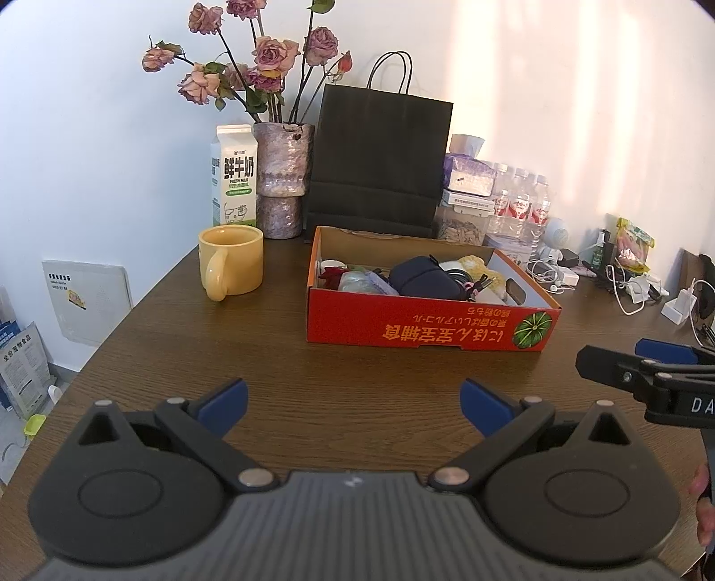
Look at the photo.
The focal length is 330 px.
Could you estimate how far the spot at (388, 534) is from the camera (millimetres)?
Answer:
43 millimetres.
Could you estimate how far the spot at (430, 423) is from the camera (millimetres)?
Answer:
294 millimetres.
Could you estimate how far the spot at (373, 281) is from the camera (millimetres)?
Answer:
409 millimetres.
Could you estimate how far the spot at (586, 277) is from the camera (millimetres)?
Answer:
752 millimetres.
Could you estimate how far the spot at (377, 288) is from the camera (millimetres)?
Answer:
406 millimetres.
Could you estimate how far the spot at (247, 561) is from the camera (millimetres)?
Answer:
36 millimetres.
